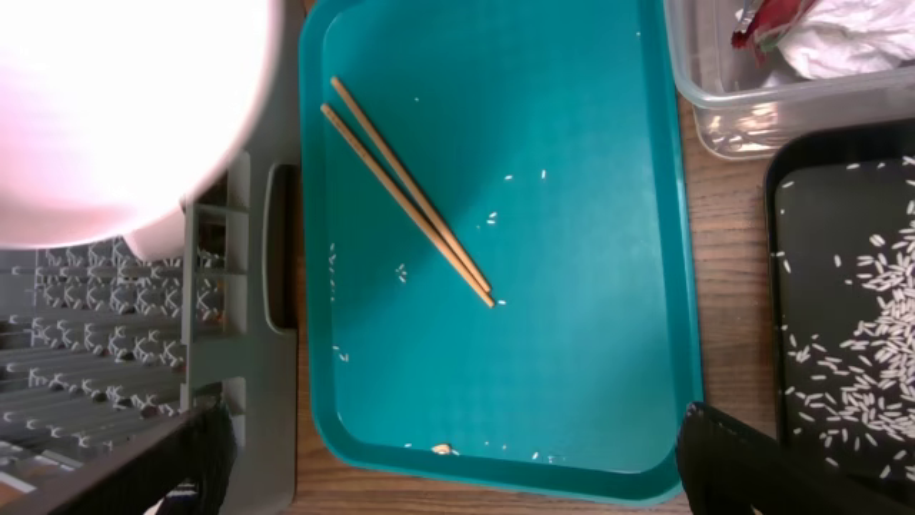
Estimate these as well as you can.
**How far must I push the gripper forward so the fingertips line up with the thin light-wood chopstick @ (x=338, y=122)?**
~35.0 centimetres

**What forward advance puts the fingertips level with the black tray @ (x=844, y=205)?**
~16.8 centimetres

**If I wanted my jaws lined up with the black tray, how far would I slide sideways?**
right: 21.1 centimetres

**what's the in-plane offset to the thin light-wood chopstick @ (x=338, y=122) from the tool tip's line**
left: 10.5 centimetres and up: 0.8 centimetres

